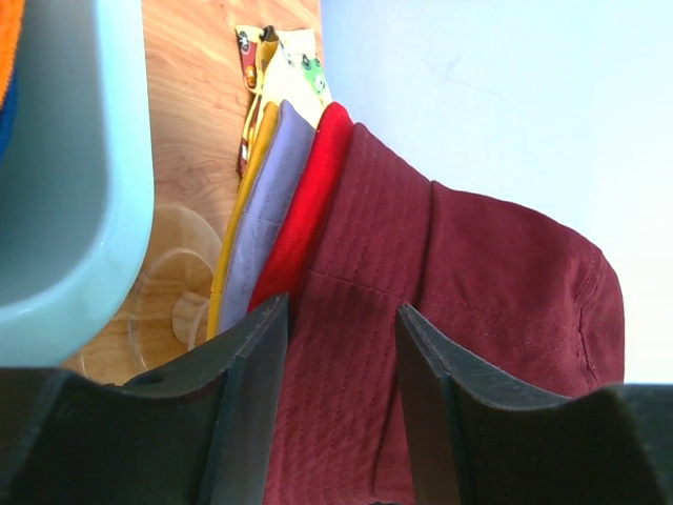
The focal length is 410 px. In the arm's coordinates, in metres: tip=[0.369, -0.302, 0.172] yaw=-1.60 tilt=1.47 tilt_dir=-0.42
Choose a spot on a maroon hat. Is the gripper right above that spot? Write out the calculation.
Maroon hat: pixel (506, 279)
Where the gripper would land: (317, 307)
Gap right in the image ≈ 0.038 m
Gap up in the image ≈ 0.017 m
Image right, in the arm's axes = (cos(yaw), sin(yaw)) = (cos(-1.60), sin(-1.60)) = (-0.029, -1.000)
Image up, in the arm's axes = (-sin(yaw), cos(yaw)) = (1.000, -0.029)
Move = gap right × image right + gap up × image up = 0.038 × (-0.029, -1.000) + 0.017 × (1.000, -0.029) = (0.016, -0.038) m
New position = tip + move = (0.369, -0.302) + (0.016, -0.038) = (0.385, -0.340) m
Distance to move = √(0.016² + (-0.038)²) = 0.041 m
Lined up (within 0.02 m)? 0.041 ≥ 0.02, so no
